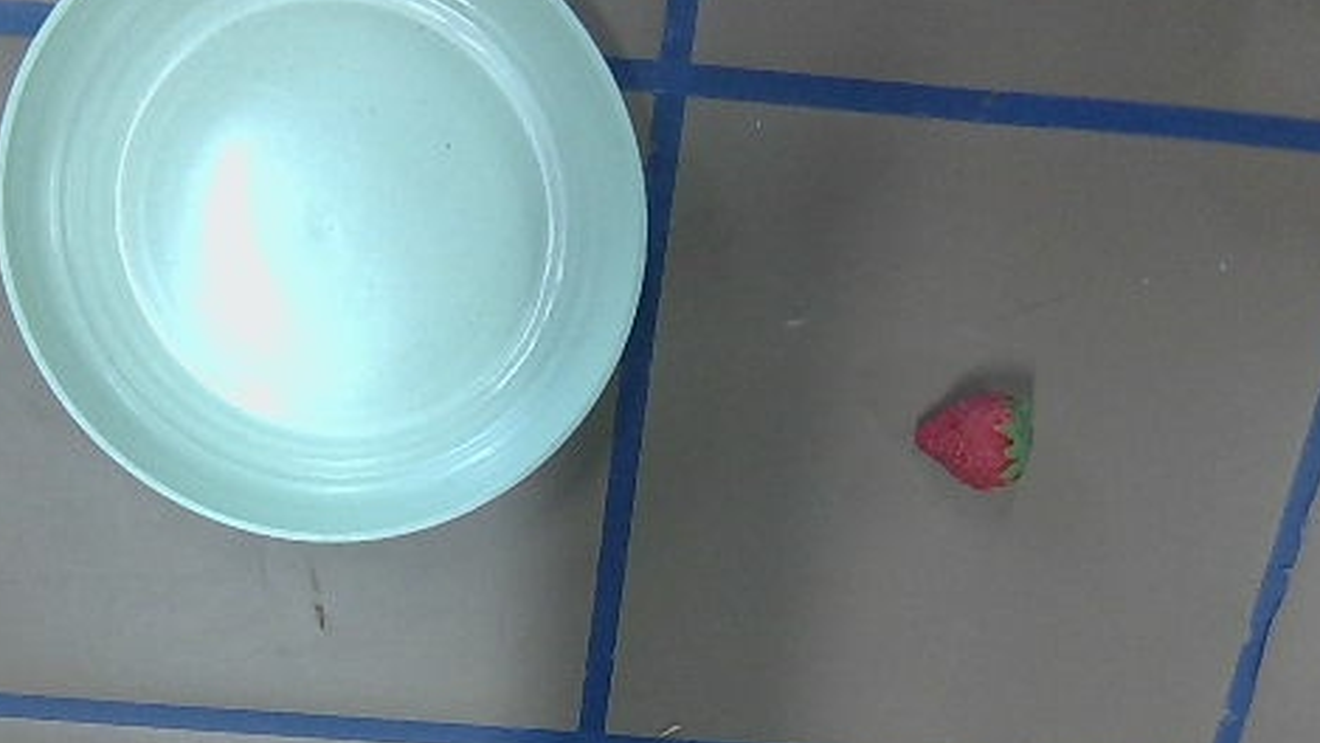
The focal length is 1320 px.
> Edge to edge, how wide is the small red green-capped strawberry, in metres?
0.037
> Depth of the plate from the viewer, in metres?
0.417
> Depth of the small red green-capped strawberry from the viewer, in metres?
0.426
